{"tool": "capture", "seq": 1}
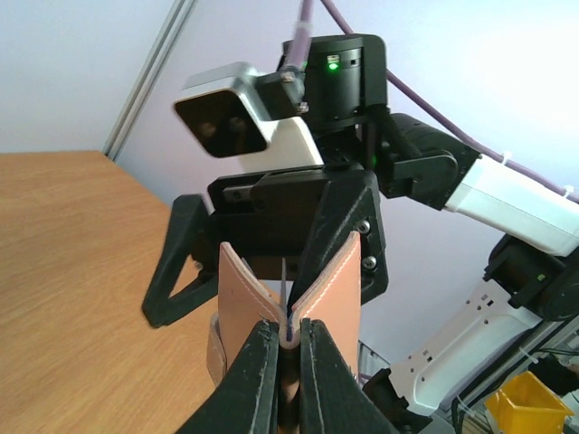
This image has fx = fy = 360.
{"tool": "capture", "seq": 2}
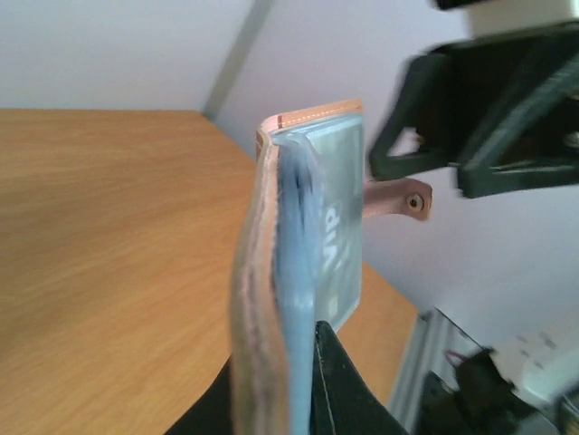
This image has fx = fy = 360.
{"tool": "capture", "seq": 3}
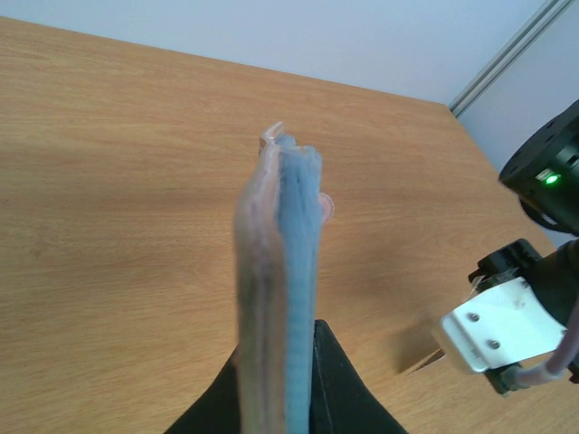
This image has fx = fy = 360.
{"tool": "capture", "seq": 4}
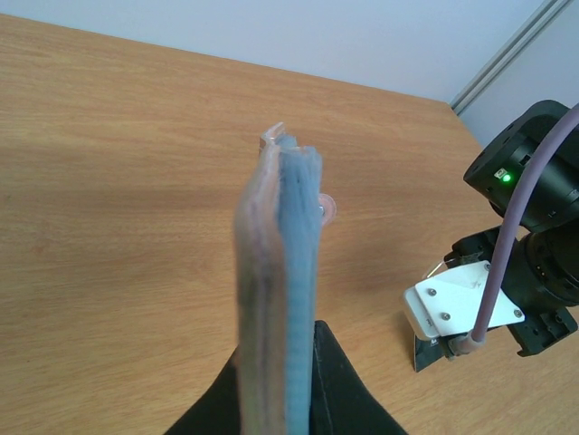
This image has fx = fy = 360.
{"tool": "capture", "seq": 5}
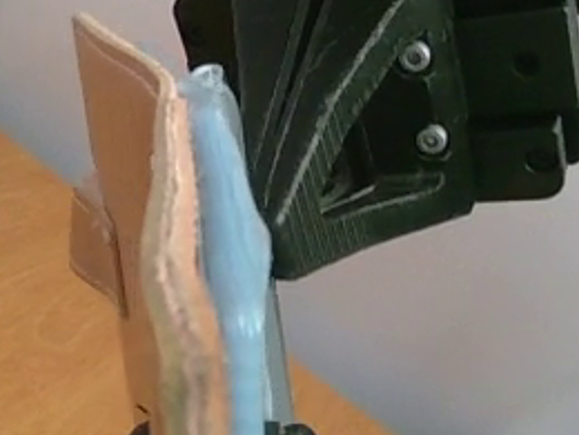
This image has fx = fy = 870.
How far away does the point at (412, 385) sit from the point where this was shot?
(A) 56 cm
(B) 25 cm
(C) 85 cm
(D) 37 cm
(C)
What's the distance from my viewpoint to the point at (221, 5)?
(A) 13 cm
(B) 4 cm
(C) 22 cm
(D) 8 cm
(C)
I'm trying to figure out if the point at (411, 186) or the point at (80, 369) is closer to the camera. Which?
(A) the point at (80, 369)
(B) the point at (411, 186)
(B)
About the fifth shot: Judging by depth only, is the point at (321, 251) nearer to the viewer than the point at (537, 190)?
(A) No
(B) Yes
(B)
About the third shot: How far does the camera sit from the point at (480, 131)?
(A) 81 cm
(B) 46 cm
(A)
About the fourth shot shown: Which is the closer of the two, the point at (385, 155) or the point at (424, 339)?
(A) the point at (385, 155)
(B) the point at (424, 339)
(B)
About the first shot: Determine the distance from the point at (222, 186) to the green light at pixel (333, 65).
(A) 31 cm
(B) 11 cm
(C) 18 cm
(B)
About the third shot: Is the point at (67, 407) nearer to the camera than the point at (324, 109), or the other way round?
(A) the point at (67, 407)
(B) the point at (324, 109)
(A)
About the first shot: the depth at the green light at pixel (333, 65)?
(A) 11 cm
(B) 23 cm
(B)
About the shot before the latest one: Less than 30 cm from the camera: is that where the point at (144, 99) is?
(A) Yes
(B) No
(B)
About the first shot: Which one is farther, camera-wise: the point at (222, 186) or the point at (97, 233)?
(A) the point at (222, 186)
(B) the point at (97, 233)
(B)
